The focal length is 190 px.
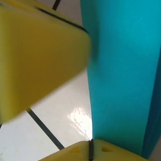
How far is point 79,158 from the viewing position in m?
0.072

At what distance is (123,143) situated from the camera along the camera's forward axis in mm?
84

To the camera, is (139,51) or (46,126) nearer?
(139,51)

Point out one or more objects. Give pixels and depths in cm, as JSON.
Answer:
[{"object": "paper", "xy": [130, 61], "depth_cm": 7.6}]

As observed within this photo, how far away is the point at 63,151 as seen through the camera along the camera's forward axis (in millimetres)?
78

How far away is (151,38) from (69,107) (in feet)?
0.198

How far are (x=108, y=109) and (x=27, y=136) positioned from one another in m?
0.070

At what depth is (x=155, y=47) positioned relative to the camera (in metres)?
0.071

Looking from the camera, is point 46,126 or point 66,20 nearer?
point 66,20

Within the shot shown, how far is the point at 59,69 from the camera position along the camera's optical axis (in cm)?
6.4

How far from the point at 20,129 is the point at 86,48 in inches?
3.54

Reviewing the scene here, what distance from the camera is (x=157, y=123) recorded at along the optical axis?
0.078 m

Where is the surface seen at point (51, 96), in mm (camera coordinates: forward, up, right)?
(118, -10, -18)

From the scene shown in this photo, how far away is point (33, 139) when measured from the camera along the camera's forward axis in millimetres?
126

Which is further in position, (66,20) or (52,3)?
(52,3)

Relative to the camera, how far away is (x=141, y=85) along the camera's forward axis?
0.076 metres

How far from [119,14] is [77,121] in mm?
61

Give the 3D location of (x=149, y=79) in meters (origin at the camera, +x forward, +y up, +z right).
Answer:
(0.074, 0.000, 0.028)
